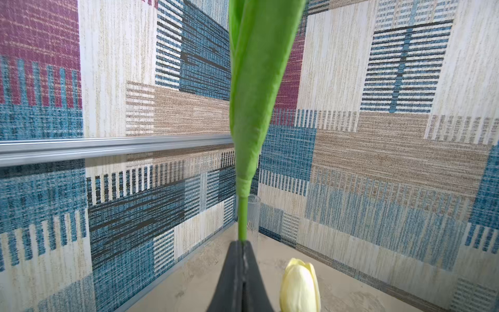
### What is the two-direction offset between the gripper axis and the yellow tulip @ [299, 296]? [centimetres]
Right: 5.1 cm and down: 8.2 cm.

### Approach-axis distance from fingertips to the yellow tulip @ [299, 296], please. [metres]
0.019 m.

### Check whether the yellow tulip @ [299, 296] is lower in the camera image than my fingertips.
Yes.

